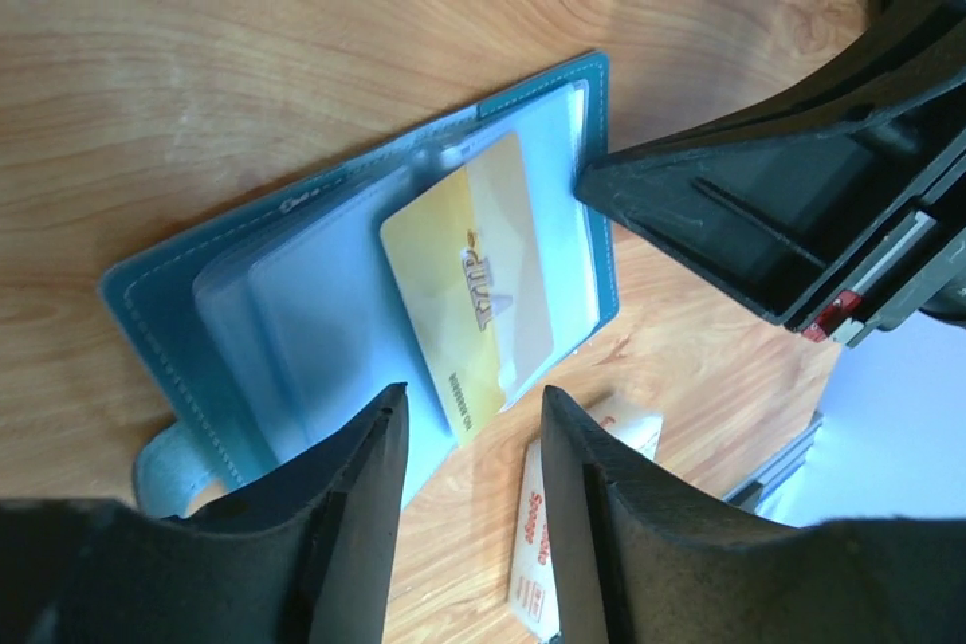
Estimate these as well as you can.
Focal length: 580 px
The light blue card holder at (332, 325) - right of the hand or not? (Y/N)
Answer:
N
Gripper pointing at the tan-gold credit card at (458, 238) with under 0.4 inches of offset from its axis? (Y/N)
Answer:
N
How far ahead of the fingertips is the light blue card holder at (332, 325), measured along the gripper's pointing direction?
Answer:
0.7 centimetres
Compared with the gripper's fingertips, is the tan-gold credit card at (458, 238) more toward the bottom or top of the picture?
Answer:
top
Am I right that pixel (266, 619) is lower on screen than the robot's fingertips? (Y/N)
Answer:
Y
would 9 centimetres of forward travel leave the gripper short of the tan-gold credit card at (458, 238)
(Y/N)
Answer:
N
